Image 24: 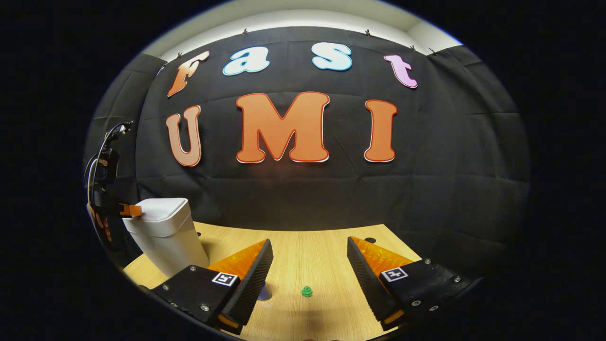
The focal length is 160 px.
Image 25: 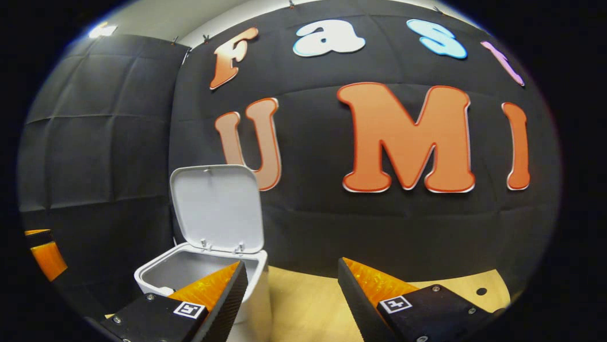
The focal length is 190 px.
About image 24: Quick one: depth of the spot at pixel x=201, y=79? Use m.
0.484
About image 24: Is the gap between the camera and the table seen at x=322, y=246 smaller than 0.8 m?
yes
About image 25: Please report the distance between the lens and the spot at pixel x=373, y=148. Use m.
0.444
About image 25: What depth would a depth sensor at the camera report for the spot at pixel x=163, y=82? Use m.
0.601
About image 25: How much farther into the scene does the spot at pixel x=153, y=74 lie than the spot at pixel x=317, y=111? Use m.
0.095
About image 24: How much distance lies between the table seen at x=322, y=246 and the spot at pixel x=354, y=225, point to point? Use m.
0.222
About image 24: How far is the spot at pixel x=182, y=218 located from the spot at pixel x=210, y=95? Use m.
0.598
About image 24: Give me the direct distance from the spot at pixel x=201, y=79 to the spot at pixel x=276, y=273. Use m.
1.022
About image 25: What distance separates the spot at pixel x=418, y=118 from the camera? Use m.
0.385
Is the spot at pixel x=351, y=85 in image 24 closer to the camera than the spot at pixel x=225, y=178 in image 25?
no
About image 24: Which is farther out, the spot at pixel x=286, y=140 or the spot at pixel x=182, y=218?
spot at pixel x=286, y=140
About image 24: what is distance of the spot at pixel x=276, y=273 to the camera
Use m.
0.403
